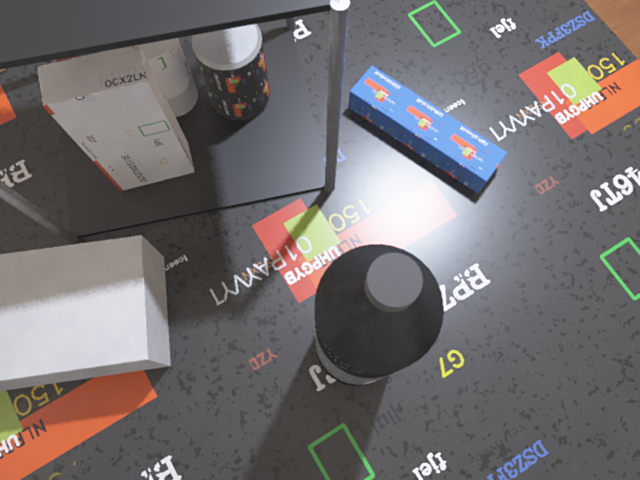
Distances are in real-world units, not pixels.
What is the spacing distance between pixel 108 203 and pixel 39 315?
0.537 ft

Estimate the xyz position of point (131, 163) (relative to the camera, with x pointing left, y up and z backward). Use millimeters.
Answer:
(203, 82, -581)

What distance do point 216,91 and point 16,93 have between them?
0.276m

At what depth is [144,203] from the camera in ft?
2.062

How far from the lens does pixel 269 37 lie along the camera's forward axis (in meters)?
0.697

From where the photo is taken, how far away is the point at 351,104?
66.3 centimetres

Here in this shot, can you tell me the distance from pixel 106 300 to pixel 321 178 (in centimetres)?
27.3

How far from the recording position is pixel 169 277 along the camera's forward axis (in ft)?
1.998

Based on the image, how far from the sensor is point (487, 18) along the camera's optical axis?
0.715m

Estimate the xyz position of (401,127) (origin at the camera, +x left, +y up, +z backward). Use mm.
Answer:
(-95, 131, -631)

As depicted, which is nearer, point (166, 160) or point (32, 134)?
point (166, 160)

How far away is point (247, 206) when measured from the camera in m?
0.635

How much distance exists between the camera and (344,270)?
34.7 centimetres

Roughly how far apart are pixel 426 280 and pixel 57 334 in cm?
36.0

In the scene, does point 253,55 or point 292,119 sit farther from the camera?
point 292,119

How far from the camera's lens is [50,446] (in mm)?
556

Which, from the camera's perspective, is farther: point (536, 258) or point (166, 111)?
point (536, 258)

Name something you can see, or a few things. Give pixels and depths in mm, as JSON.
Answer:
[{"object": "box", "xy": [117, 115], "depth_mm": 495}]
